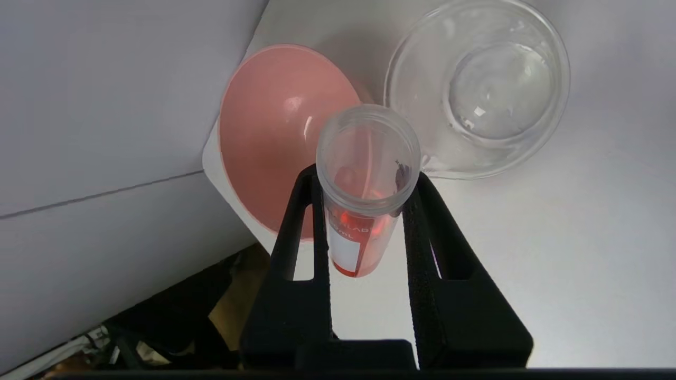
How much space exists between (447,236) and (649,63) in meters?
0.205

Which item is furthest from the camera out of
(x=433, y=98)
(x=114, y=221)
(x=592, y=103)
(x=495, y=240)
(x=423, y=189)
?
(x=114, y=221)

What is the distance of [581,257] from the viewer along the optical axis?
0.784ft

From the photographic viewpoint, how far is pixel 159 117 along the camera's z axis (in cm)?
33.7

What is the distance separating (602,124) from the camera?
0.215m

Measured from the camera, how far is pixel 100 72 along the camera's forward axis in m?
0.259

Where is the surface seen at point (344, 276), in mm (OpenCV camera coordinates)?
(10, 94, 362)

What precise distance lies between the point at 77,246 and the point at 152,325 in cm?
64.5

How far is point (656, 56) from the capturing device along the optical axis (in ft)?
0.640

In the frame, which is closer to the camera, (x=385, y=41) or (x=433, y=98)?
(x=433, y=98)

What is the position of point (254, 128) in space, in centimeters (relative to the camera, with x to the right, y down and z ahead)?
(-7.3, -5.4, 31.3)

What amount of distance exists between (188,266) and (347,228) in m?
0.675

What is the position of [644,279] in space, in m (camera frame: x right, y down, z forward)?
(0.205, 0.061, 0.223)

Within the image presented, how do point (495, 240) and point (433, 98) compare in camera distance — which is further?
point (495, 240)

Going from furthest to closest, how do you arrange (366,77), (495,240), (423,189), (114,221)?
(114,221)
(366,77)
(495,240)
(423,189)

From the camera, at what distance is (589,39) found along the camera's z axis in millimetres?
209

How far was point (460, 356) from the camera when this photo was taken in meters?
0.064

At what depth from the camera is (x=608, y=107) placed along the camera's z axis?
0.695 ft

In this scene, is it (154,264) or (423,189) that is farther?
(154,264)

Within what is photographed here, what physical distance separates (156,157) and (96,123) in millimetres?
90

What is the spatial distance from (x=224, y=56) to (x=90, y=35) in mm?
125

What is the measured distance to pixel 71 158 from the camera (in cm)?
29.7

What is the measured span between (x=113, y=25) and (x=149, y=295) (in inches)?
22.67
